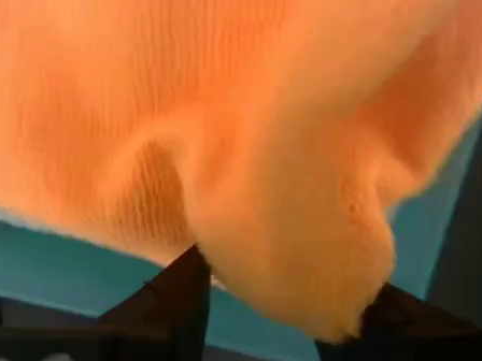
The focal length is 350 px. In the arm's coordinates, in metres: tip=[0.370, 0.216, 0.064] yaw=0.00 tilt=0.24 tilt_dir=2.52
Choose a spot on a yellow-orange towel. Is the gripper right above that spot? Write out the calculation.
Yellow-orange towel: pixel (197, 129)
Spot straight below the gripper: (253, 253)
Offset right in the image ~ -0.013 m
Offset up in the image ~ 0.038 m
Image right, in the arm's axes = (cos(yaw), sin(yaw)) = (cos(0.00), sin(0.00)) = (1.000, 0.000)
Image up, in the arm's axes = (-sin(yaw), cos(yaw)) = (0.000, 1.000)
Move = offset right * image right + offset up * image up = -0.013 * (1.000, 0.000) + 0.038 * (0.000, 1.000) = (-0.013, 0.038) m
Target = tip + move = (0.370, 0.216) + (-0.013, 0.038) = (0.357, 0.254) m
Distance to move = sqrt((-0.013)**2 + 0.038**2) = 0.040 m
Lined up (within 0.02 m)? 0.040 >= 0.02, so no
